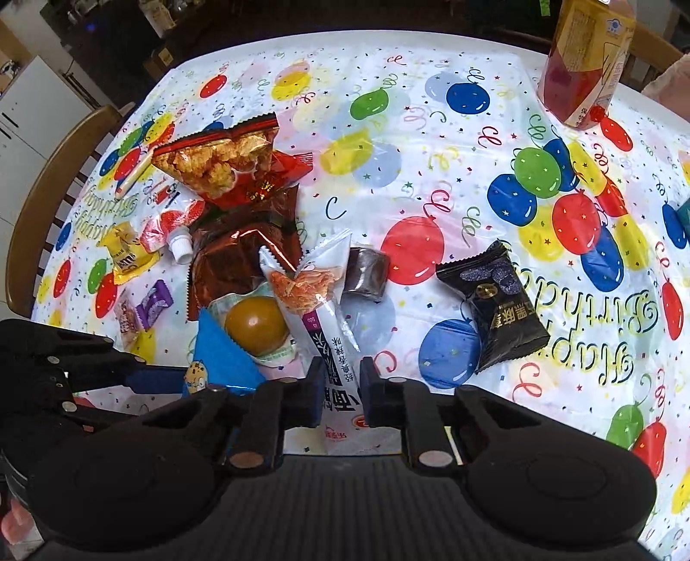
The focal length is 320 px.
1. What depth does the camera see the black packet at (500,302) at (m)?
Approximately 0.163 m.
2. How far from the white noodle snack packet at (314,297) is the black packet at (500,302) (m)?
Approximately 0.101 m.
3. Out of the spot at (205,335) and the white noodle snack packet at (314,297), which is closer in?
The white noodle snack packet at (314,297).
4. Is the gap between the camera and the blue cookie packet at (220,358) smaller than 0.08 m? Return a boolean.
False
5. I want to know how far the spot at (537,50) is from the camera. In m, please.
Approximately 1.116 m.
6. What's nearer the camera in this picture, the spot at (574,265) or the spot at (582,424)?
The spot at (582,424).
7. I need the depth offset of the balloon-print tablecloth at (367,143) relative to the spot at (123,367), please. In m, please.
Approximately 0.102 m.
8. What is the Euclidean distance between the balloon-print tablecloth at (367,143) and the spot at (421,166) (m)?
Approximately 0.052 m.
